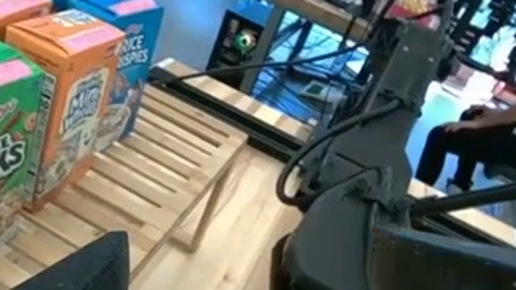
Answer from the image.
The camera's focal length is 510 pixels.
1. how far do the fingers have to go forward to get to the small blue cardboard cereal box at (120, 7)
28.2 cm
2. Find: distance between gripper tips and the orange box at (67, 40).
22.2 cm
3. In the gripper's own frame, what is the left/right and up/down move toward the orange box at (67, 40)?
left: 8.8 cm, then up: 2.2 cm
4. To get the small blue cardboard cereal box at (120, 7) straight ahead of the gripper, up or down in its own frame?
up
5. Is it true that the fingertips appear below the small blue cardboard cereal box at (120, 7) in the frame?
yes
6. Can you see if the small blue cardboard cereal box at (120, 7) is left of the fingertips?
yes
